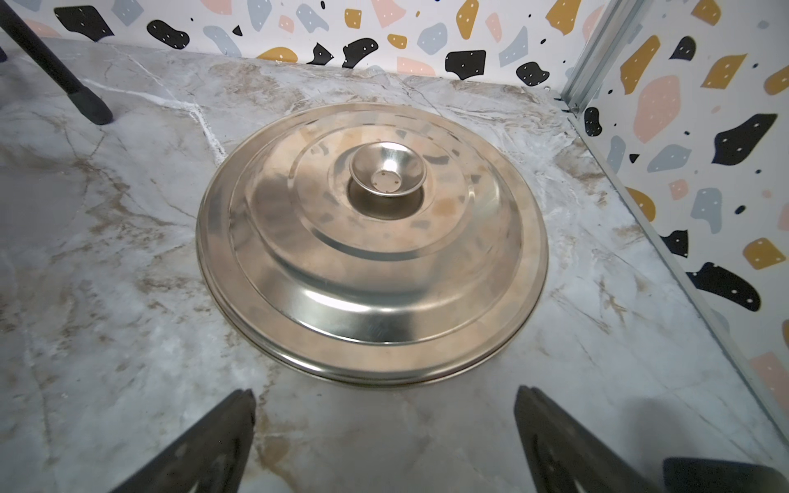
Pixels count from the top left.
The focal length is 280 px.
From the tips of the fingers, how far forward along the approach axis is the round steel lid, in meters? 0.102
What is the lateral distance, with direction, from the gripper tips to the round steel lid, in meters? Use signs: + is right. -0.011
